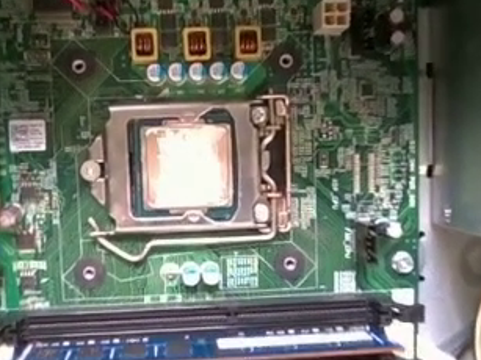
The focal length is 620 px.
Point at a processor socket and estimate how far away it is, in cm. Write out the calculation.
Position in the image: (199, 166)
Endpoints: (90, 185), (289, 173)
Size in pixels = sqrt((289 - 90)^2 + (185 - 173)^2) = 199 px
Actual size ≈ 7.3 cm
Depth = focal length * actual size / size in pixels = 620 * 7.3 / 199 = 22.7 cm
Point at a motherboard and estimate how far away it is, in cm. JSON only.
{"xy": [77, 83], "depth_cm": 22.2}
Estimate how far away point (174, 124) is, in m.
0.22
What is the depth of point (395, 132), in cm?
23.0
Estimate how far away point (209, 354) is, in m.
0.21
